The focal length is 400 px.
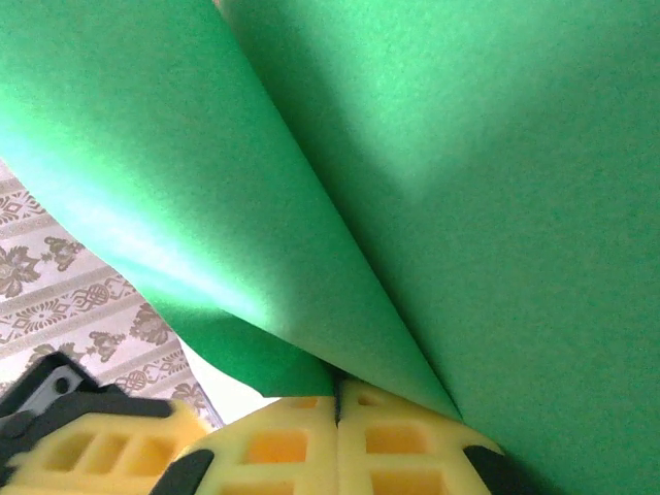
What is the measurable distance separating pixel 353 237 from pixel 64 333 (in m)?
0.61

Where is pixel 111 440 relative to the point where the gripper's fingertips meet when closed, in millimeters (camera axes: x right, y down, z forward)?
(-59, 15, 10)

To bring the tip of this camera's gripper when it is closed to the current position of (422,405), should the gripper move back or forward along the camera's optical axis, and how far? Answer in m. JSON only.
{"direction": "back", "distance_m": 0.021}

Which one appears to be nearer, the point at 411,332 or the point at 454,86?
the point at 454,86

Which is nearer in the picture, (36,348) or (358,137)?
(358,137)

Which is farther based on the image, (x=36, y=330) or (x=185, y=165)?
(x=36, y=330)

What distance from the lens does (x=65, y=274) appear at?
0.54 m

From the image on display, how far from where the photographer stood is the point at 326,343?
64 millimetres

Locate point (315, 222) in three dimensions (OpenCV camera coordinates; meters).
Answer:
(-0.003, -0.004, 0.063)

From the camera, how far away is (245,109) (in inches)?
2.32

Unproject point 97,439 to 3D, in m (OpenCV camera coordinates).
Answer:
(-0.061, 0.050, 0.103)

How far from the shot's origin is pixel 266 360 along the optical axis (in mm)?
77

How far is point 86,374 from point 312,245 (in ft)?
0.45

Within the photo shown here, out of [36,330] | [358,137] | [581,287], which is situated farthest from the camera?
[36,330]

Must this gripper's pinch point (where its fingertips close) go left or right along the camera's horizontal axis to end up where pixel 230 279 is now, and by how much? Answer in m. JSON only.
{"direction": "left", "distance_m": 0.017}

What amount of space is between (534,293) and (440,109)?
0.080 feet

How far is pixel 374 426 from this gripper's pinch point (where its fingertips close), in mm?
25

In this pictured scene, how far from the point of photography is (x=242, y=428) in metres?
0.07

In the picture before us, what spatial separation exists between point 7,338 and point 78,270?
0.12m

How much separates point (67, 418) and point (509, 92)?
5.16 inches

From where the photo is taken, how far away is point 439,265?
58 mm

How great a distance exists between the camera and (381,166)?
0.203ft

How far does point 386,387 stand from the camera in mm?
69

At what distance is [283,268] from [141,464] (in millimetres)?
74

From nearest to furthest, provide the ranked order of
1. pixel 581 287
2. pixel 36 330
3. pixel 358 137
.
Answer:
1. pixel 581 287
2. pixel 358 137
3. pixel 36 330

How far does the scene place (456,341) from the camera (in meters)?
0.06

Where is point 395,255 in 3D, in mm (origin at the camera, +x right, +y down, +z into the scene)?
(10, 1, 66)
